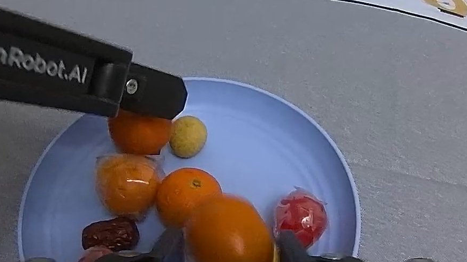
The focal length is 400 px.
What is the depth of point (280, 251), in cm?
13.0
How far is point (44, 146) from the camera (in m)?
0.280
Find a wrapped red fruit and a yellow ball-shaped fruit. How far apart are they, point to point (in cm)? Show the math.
Wrapped red fruit: pixel (301, 217), depth ≈ 21.6 cm
Yellow ball-shaped fruit: pixel (188, 136), depth ≈ 26.3 cm
Offset in the image plane ≈ 8.0 cm
Depth offset = 26.3 − 21.6 = 4.7 cm
Total distance = √(offset in the image plane² + depth offset²) = √(8.0² + 4.7²) = 9.3 cm
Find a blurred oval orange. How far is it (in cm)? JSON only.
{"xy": [228, 240], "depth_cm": 13.4}
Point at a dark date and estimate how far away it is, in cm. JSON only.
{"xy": [110, 233], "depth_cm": 21.8}
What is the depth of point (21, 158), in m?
0.274
